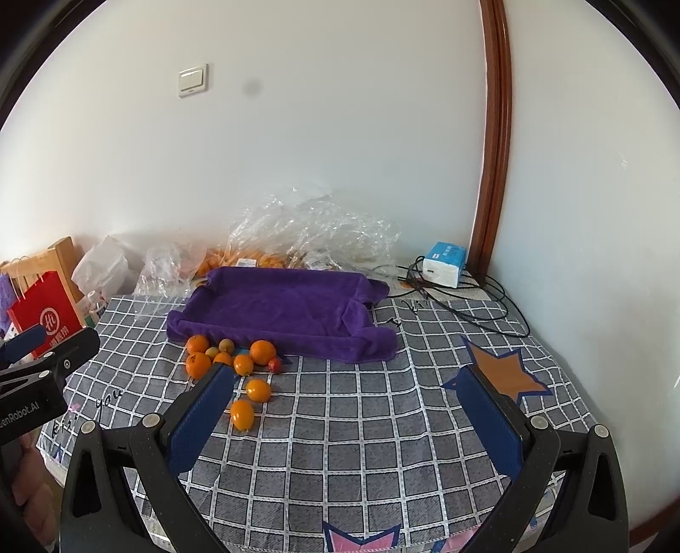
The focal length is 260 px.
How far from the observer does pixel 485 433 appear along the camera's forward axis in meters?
0.077

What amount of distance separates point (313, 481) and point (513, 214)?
700 millimetres

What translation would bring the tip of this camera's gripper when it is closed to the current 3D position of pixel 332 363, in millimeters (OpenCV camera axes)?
(-21, 76, 258)

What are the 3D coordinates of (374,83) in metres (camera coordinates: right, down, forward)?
(0.071, -0.503, 0.490)

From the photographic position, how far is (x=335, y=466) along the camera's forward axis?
24.7 centimetres

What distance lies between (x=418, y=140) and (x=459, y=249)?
303 millimetres

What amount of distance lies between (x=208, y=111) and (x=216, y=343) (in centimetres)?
56.8

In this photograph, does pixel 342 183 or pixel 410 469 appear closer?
pixel 410 469

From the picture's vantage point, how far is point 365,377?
0.363m

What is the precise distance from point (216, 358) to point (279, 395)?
0.365 ft

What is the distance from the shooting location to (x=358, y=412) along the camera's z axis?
0.316 metres

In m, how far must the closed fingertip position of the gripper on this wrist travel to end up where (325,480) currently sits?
0.204

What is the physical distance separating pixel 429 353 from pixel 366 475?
226mm

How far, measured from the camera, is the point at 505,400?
7.7cm

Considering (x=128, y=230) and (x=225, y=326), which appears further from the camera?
(x=128, y=230)

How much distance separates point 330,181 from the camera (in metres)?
0.618

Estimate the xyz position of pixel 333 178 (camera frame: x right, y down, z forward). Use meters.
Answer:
(-0.028, -0.277, 0.614)

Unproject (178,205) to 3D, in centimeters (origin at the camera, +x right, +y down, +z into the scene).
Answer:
(-47.2, -23.9, 60.7)

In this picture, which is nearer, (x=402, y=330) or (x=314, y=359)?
(x=314, y=359)

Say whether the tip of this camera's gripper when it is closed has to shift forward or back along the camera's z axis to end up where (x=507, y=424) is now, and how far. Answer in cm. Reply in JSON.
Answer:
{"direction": "back", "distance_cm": 6.4}

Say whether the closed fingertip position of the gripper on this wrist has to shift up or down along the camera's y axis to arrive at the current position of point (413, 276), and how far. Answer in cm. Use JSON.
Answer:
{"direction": "up", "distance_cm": 6.7}

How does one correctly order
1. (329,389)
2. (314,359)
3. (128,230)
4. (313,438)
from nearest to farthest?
(313,438)
(329,389)
(314,359)
(128,230)

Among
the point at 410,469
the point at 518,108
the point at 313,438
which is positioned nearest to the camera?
the point at 410,469

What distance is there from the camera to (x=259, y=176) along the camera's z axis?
0.596 meters

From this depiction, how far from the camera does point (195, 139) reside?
20.53 inches

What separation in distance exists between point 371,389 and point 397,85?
66.6 cm

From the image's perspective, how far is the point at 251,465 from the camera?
241 mm
